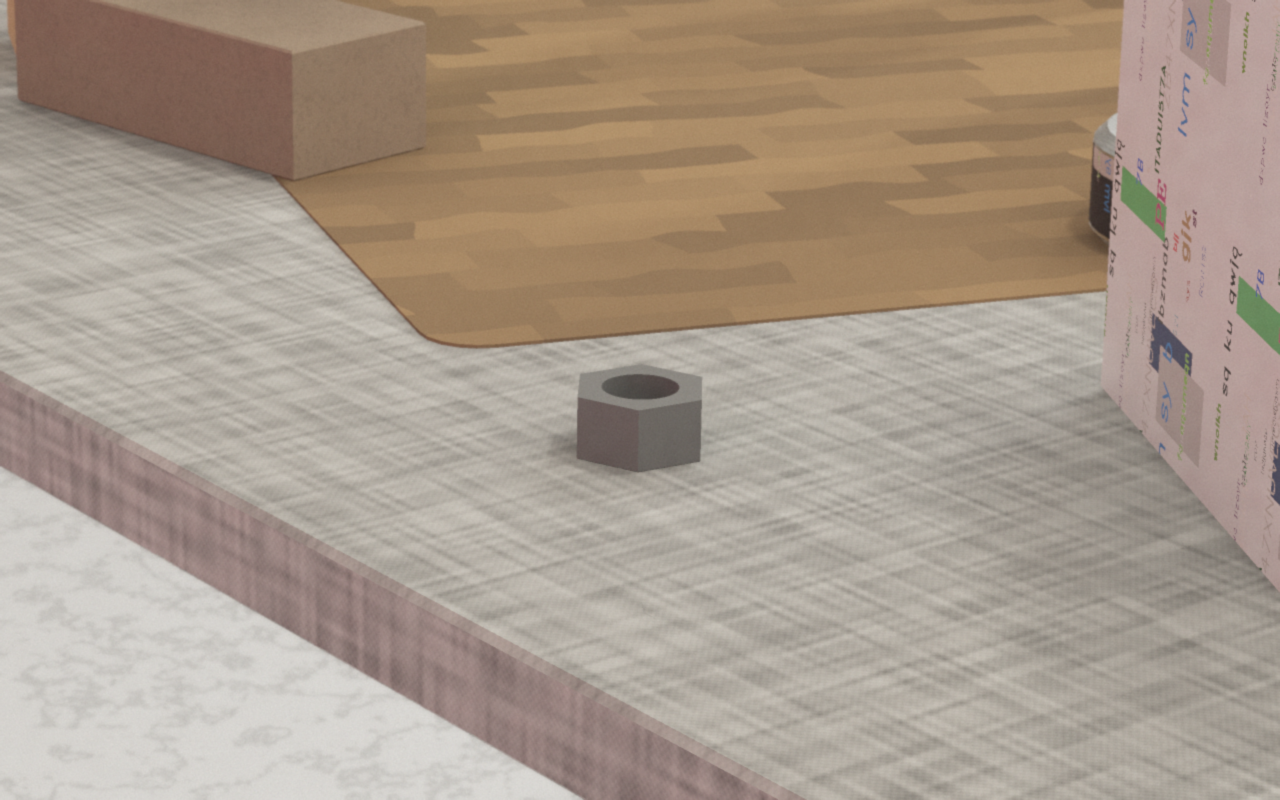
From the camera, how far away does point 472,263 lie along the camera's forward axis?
114.0cm

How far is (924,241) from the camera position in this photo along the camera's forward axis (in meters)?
1.170

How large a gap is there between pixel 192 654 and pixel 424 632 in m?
1.977

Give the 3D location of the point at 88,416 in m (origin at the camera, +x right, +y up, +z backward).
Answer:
(-0.146, -0.004, -1.008)

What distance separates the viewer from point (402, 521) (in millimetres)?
940

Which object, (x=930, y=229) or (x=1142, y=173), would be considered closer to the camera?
(x=1142, y=173)

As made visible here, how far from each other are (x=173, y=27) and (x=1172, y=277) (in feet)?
1.324

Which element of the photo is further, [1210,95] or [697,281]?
[697,281]

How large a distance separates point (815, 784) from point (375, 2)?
713 mm

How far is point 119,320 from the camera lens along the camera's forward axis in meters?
1.086

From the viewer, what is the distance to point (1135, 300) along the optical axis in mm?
1010

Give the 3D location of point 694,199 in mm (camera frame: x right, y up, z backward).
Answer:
(17, 64, -1210)

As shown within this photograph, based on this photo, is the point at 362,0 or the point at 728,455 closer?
the point at 728,455

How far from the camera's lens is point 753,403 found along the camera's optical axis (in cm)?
102.8

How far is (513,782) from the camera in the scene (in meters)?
2.642

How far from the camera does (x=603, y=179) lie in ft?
4.035

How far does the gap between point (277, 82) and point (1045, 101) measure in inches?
11.20
